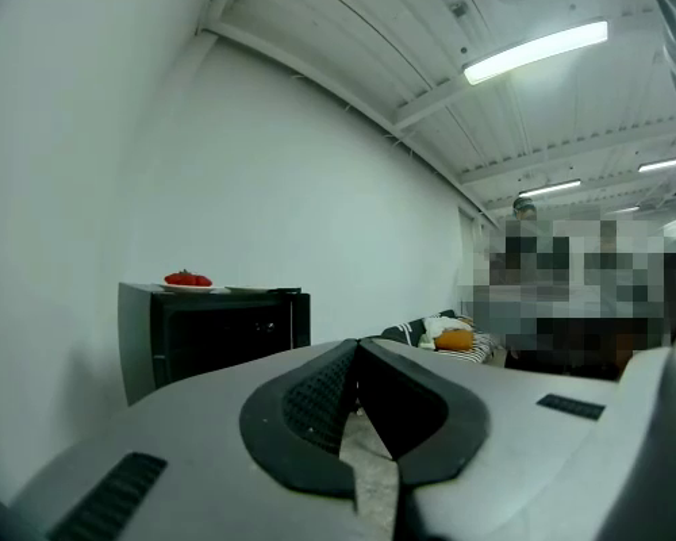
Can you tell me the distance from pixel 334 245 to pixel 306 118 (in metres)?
0.973

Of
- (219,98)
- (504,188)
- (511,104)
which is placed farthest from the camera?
(504,188)

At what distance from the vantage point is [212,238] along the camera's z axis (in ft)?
3.226

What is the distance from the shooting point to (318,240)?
1363mm

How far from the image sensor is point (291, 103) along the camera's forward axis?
3.807 ft

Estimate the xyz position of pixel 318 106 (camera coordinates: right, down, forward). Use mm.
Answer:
(-178, -1275, 1291)

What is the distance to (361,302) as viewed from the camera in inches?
63.28

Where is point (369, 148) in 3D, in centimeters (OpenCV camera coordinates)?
(27.9, -110.6, 162.4)

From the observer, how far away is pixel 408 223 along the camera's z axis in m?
1.972

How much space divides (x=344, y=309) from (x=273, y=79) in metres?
1.775

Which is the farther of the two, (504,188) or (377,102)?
(504,188)

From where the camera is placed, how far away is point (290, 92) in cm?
114.5

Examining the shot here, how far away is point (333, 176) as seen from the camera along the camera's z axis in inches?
55.57

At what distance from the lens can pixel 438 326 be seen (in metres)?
1.964

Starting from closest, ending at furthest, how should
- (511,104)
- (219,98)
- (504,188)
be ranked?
(219,98)
(511,104)
(504,188)

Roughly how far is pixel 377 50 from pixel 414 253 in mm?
1866

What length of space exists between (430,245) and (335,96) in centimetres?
186.2

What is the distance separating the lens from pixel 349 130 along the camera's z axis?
148.4cm

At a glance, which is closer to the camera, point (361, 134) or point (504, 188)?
point (361, 134)

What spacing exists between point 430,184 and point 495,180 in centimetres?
139.9

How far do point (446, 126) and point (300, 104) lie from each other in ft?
5.164

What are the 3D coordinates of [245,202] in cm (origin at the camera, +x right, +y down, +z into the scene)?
(-53.1, -37.4, 106.8)

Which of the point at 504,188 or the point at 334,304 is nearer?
the point at 334,304
